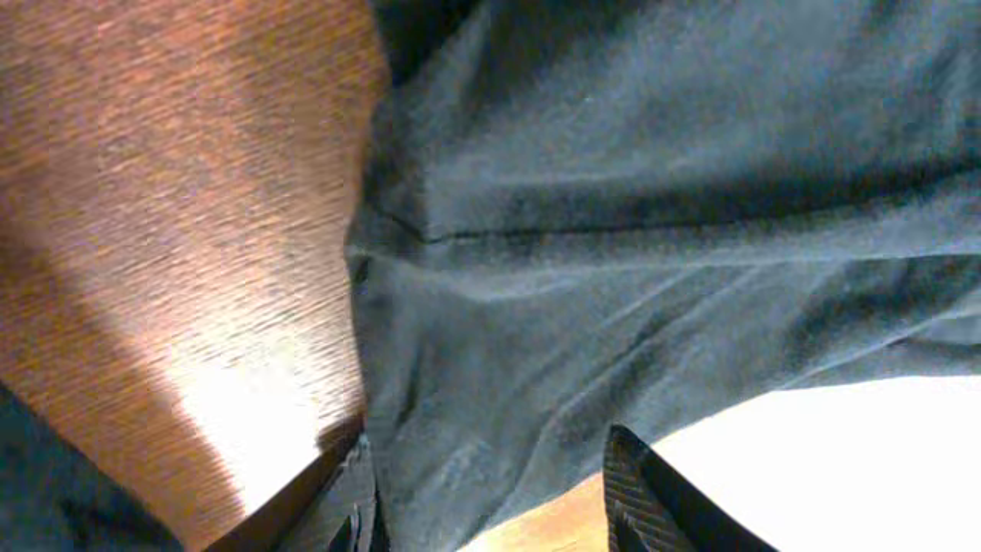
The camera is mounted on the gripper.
Input: With respect to the gripper, is the fabric @ column 666, row 236 located on the left or on the right?
Output: Right
Input: How far forward, along the gripper's axis, is the fabric @ column 666, row 236 from the tips of the jaws?
Output: 55 millimetres
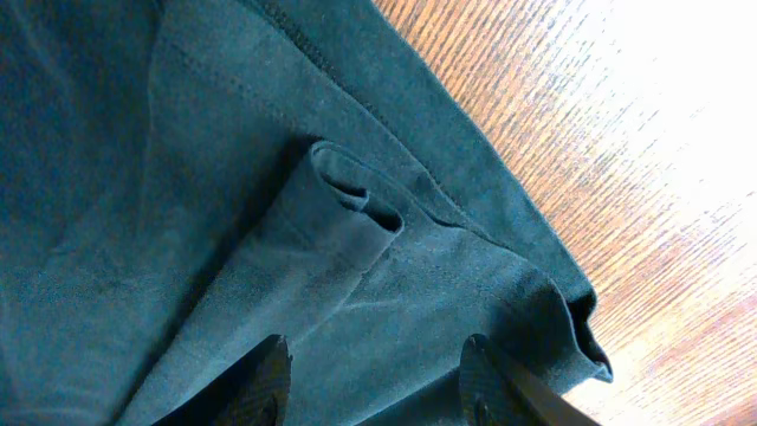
Input: With respect to the gripper, is the fabric @ column 258, row 189 located on the left or on the right?
Output: Left
Input: How far forward, along the gripper's axis, is the fabric @ column 258, row 189 from the tips of the jaws?
Output: 61 millimetres
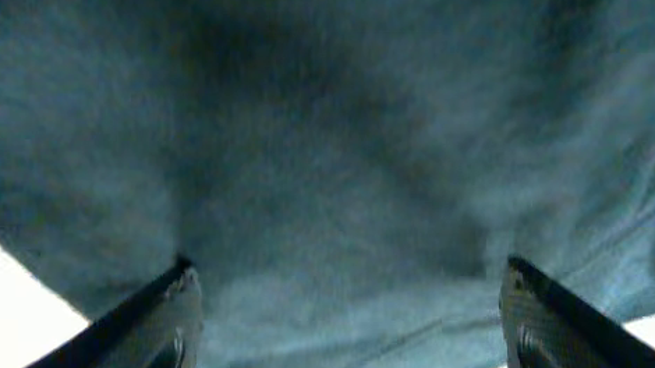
Input: How far forward, along the gripper's axis, is the fabric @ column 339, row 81 from the tips of the jaws?
Output: 5 millimetres
